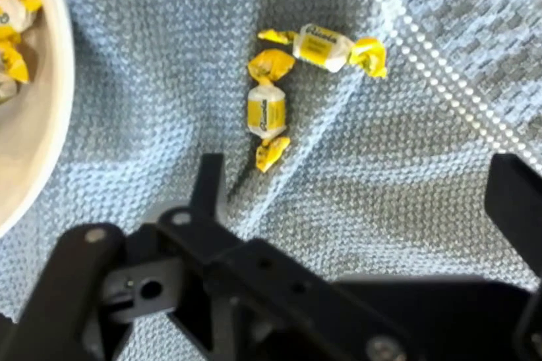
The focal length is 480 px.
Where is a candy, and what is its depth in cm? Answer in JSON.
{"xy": [323, 47], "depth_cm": 19.9}
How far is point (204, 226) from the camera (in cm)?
11.3
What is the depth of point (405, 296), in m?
0.092
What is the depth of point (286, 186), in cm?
24.5
